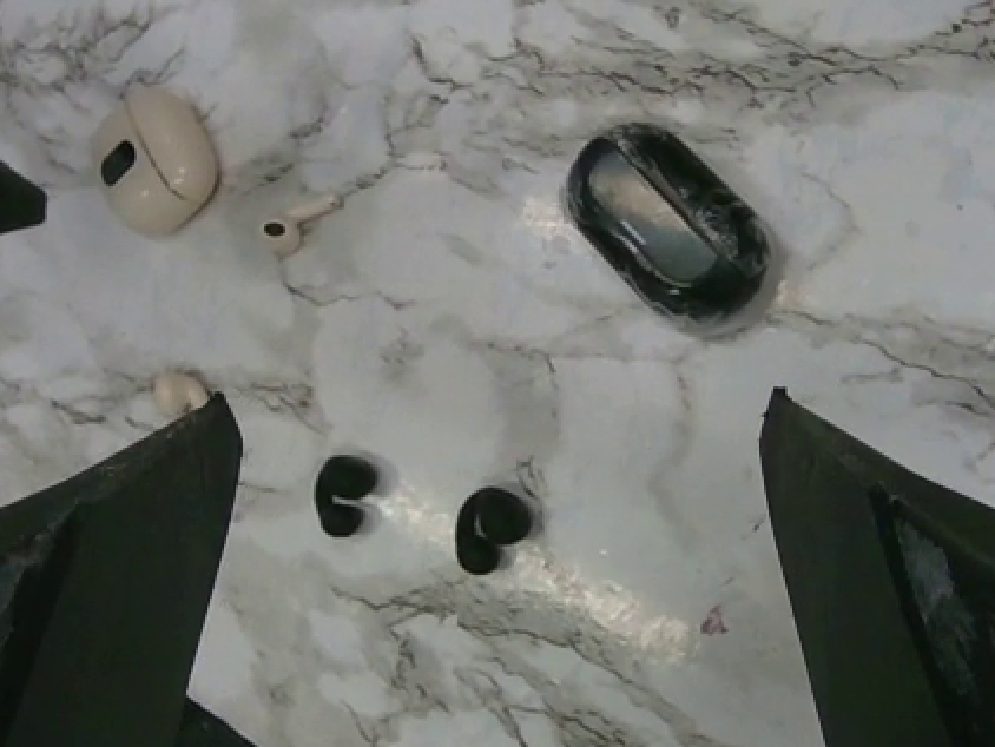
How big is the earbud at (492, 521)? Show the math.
True size ~ 2.7 cm
Endpoints: (458, 559), (518, 495)
Size in pixels = sqrt((518 - 458)**2 + (559 - 495)**2) = 88 px
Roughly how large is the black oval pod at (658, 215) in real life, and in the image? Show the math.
True size ~ 6.5 cm
Endpoints: (588, 144), (746, 303)
Size in pixels = sqrt((746 - 588)**2 + (303 - 144)**2) = 224 px
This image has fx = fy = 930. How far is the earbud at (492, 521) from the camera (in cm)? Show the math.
Distance from the camera = focal length * true size / size in pixels = 930 * 2.7 / 88 = 28.5 cm
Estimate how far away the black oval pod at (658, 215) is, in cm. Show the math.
Distance from the camera = focal length * true size / size in pixels = 930 * 6.5 / 224 = 27.0 cm
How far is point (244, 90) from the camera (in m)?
0.35
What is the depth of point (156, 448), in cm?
12.1
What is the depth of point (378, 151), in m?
0.33
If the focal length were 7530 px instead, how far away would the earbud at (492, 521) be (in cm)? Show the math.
Distance from the camera = focal length * true size / size in pixels = 7530 * 2.7 / 88 = 231.0 cm
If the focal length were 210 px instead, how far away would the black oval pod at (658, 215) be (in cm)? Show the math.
Distance from the camera = focal length * true size / size in pixels = 210 * 6.5 / 224 = 6.1 cm
